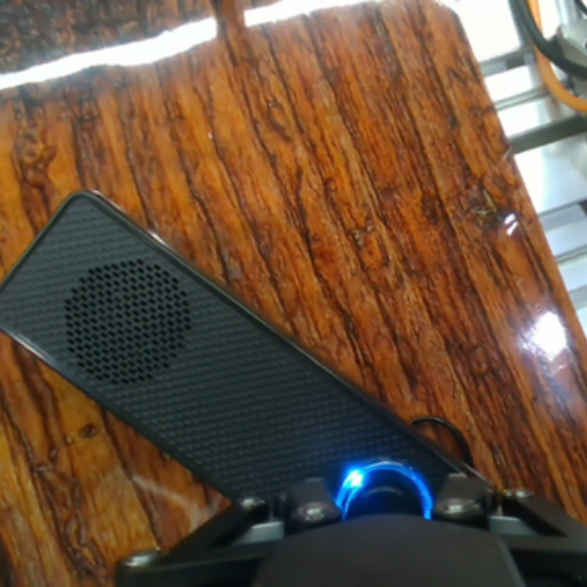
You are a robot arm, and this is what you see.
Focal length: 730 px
For the speaker near (131, 325), the width is 57 mm.
The estimated length of the speaker near (131, 325) is 137 mm.
